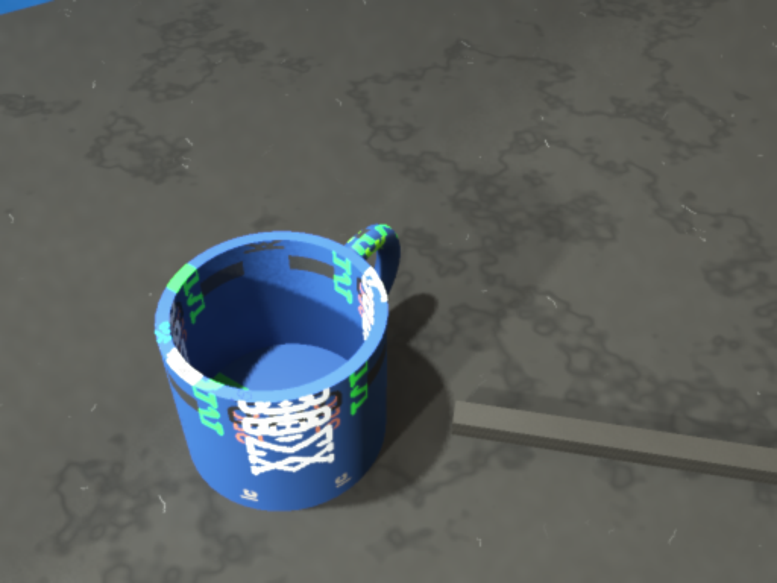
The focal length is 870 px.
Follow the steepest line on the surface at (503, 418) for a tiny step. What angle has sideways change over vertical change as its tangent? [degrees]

90°

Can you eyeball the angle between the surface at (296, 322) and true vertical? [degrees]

0°

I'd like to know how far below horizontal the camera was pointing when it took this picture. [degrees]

46°

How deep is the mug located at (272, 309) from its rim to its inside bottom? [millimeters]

60mm

